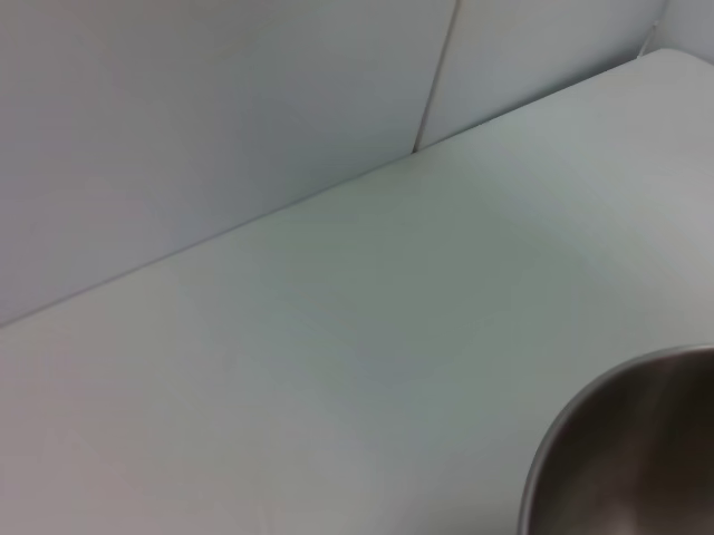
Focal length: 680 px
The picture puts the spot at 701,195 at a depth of 49.8 centimetres.
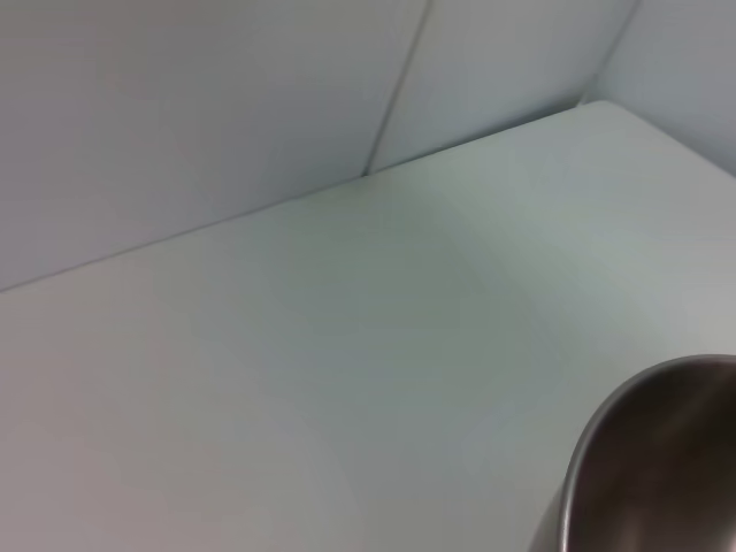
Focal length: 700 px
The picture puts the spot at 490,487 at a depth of 34.3 centimetres.
